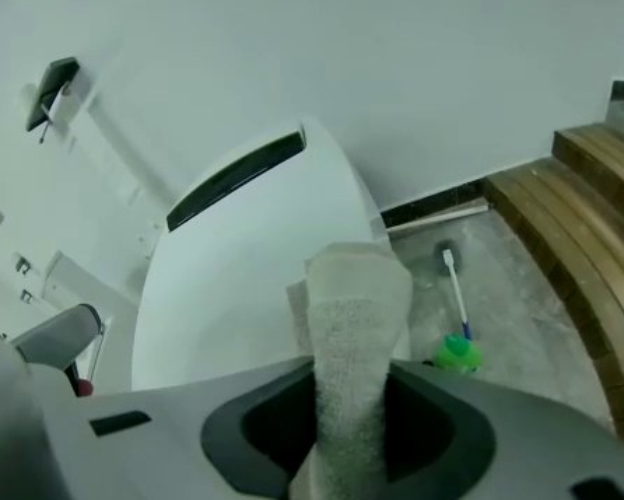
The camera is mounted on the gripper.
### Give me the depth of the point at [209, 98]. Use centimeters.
46.5 centimeters from the camera.

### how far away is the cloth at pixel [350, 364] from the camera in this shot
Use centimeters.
That's 7.7 centimeters.

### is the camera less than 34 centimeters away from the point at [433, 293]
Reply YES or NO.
NO

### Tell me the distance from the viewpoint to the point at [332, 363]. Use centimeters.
It's 7.9 centimeters away.

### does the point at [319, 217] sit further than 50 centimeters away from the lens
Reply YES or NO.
NO

